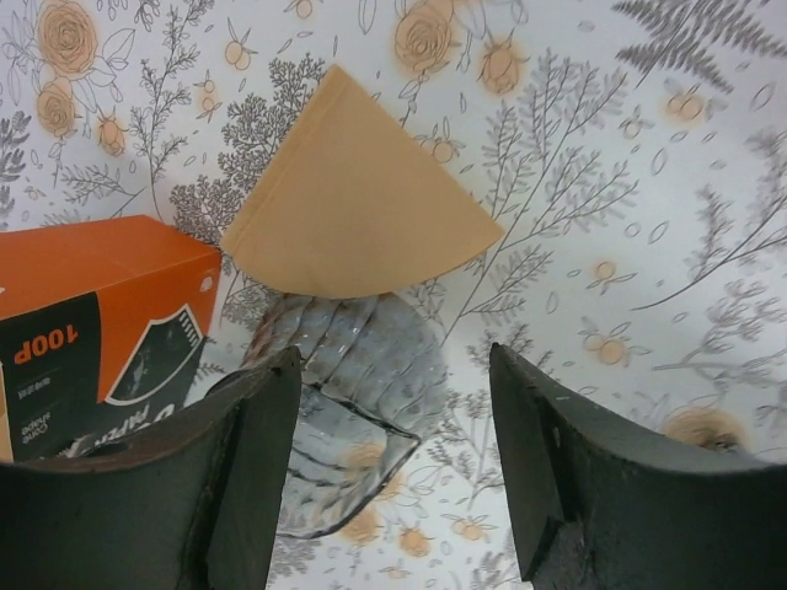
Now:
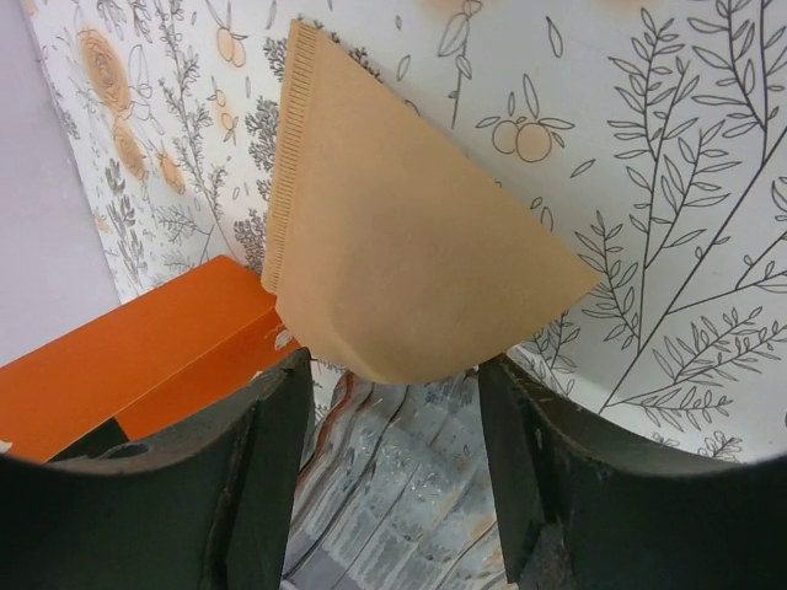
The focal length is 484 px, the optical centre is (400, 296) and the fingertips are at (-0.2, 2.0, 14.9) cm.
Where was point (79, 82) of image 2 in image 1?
[17, 36]
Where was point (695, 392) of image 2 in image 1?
[508, 298]
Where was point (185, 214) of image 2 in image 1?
[108, 175]
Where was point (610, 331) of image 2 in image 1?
[468, 264]
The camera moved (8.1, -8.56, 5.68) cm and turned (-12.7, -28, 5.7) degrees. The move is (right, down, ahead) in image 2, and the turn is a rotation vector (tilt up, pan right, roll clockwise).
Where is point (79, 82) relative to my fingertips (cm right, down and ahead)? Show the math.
Same point in image 1: (17, 36)
Lens distortion: small
Without the rotation = (17, 36) rotated by (12.7, 28, -5.7) degrees = (263, -12)
Parallax in x = 263 - 79 = 184 px
Pixels from centre = 263 - 400 = -137 px
Depth = (focal length · move right - pixels from centre · move ahead) / parallax = (484 · 8.1 - (-137) · 5.68) / 184 = (3920.4 - (-778.16)) / 184 = 4698.56 / 184 = 25.5 cm
Right of the camera ≈ -17.2 cm
Down from the camera ≈ -11.4 cm
Offset = (right, down, depth) - fingertips = (-17.2, -11.4, 25.5) - (-0.2, 2.0, 14.9) = (-17.0, -13.4, 10.6) cm
Would closing now pinch that exact spot? no
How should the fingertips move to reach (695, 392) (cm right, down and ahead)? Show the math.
Same point in image 1: (508, 298)
Lens distortion: small
Without the rotation = (508, 298) rotated by (12.7, 28, -5.7) degrees = (818, 142)
Parallax in y = 142 - 392 = -250 px
Pixels from centre = 142 - 296 = -154 px
Depth = (focal length · move down - pixels from centre · move ahead) / parallax = (484 · (-8.56) - (-154) · 5.68) / (-250) = (-4143.04 - (-874.72)) / (-250) = -3268.32 / (-250) = 13.1 cm
Right of the camera = (x - centre x) · depth / focal length = (695 - 400) · 13.1 / 484 = 8.0 cm
Down from the camera = (y - centre y) · depth / focal length = (392 - 296) · 13.1 / 484 = 2.6 cm
Offset = (right, down, depth) - fingertips = (8.0, 2.6, 13.1) - (-0.2, 2.0, 14.9) = (8.2, 0.6, -1.8) cm
Would closing now pinch that exact spot? no
